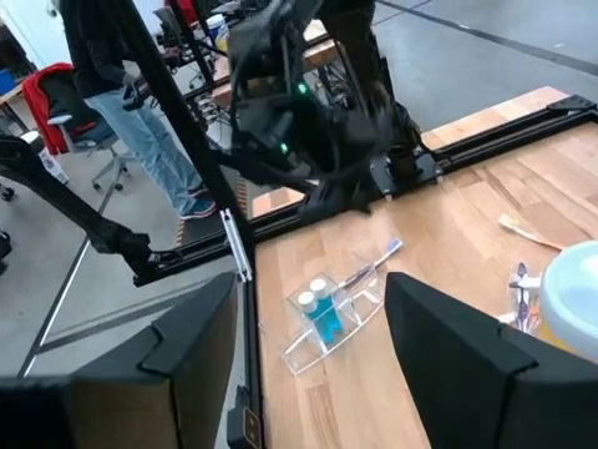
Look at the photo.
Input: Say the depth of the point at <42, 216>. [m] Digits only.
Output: 3.85
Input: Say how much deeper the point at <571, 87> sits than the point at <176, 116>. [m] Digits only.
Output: 1.77
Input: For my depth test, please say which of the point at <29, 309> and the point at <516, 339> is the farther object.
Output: point at <29, 309>
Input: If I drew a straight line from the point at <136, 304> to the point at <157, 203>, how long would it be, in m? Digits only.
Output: 1.14
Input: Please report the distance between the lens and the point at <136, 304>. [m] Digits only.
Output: 2.25
